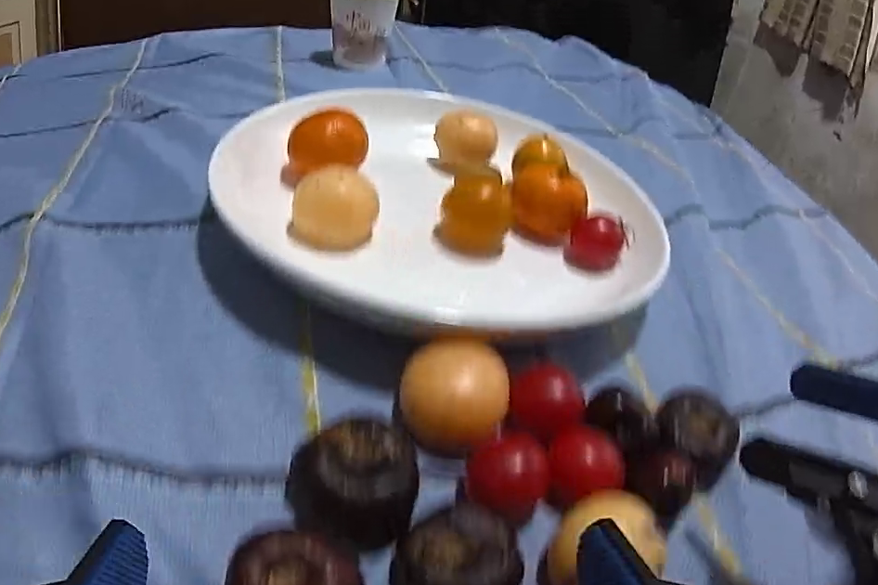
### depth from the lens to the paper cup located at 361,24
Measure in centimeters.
47.7 cm

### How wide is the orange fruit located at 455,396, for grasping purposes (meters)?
0.041 m

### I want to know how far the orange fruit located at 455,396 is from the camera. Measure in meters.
0.203 m

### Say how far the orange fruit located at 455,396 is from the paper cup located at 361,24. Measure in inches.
17.4 in

